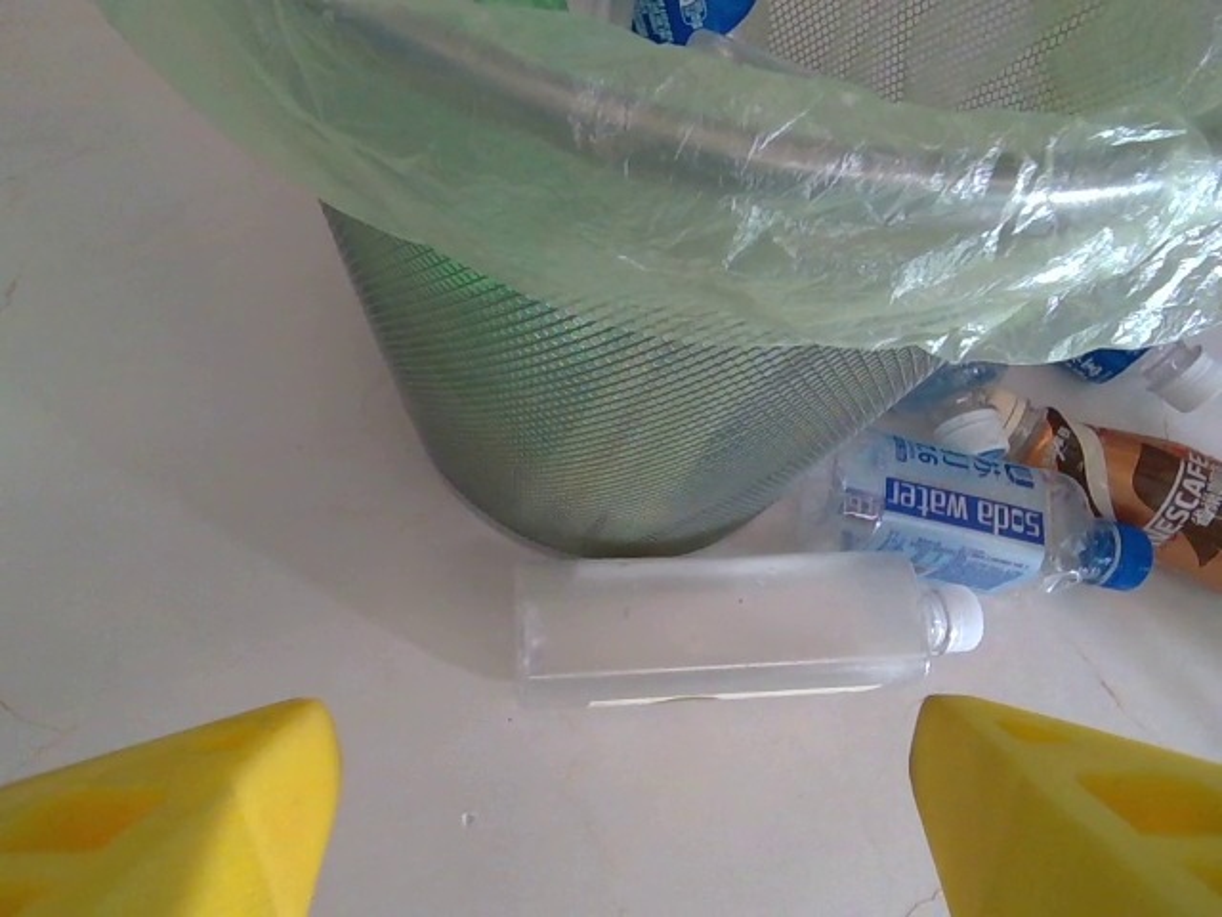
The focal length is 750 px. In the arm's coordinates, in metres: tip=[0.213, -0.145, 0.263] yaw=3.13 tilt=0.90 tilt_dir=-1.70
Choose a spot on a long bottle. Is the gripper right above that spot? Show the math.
Long bottle: at (613, 631)
Spot straight below the gripper: (538, 790)
Gap right in the picture ≈ 0.028 m
Gap up in the picture ≈ 0.060 m
Picture right, in the arm's axes = (cos(yaw), sin(yaw)) = (cos(3.13), sin(3.13)) = (-1.000, 0.012)
Picture up, in the arm's axes = (-sin(yaw), cos(yaw)) = (-0.012, -1.000)
Move = gap right × picture right + gap up × picture up = 0.028 × (-1.000, 0.012) + 0.060 × (-0.012, -1.000) = (-0.029, -0.060) m
Target = tip + move = (0.213, -0.145) + (-0.029, -0.060) = (0.184, -0.205) m
Length of the move = √((-0.029)² + (-0.060)²) = 0.067 m
Lined up (within 0.02 m)? 0.067 ≥ 0.02, so no
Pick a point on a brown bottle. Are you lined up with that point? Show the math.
Brown bottle: at (1156, 486)
Spot straight below the gripper: (538, 790)
Gap right in the picture ≈ 0.290 m
Gap up in the picture ≈ 0.130 m
Picture right, in the arm's axes = (cos(yaw), sin(yaw)) = (cos(3.13), sin(3.13)) = (-1.000, 0.012)
Picture up, in the arm's axes = (-sin(yaw), cos(yaw)) = (-0.012, -1.000)
Move = gap right × picture right + gap up × picture up = 0.290 × (-1.000, 0.012) + 0.130 × (-0.012, -1.000) = (-0.292, -0.127) m
Target = tip + move = (0.213, -0.145) + (-0.292, -0.127) = (-0.079, -0.272) m
Length of the move = √((-0.292)² + (-0.127)²) = 0.318 m
Lined up (within 0.02 m)? 0.318 ≥ 0.02, so no
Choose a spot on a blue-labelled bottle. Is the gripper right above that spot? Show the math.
Blue-labelled bottle: at (978, 524)
Spot straight below the gripper: (538, 790)
Gap right in the picture ≈ 0.188 m
Gap up in the picture ≈ 0.105 m
Picture right, in the arm's axes = (cos(yaw), sin(yaw)) = (cos(3.13), sin(3.13)) = (-1.000, 0.012)
Picture up, in the arm's axes = (-sin(yaw), cos(yaw)) = (-0.012, -1.000)
Move = gap right × picture right + gap up × picture up = 0.188 × (-1.000, 0.012) + 0.105 × (-0.012, -1.000) = (-0.189, -0.103) m
Target = tip + move = (0.213, -0.145) + (-0.189, -0.103) = (0.024, -0.248) m
Length of the move = √((-0.189)² + (-0.103)²) = 0.215 m
Lined up (within 0.02 m)? 0.215 ≥ 0.02, so no
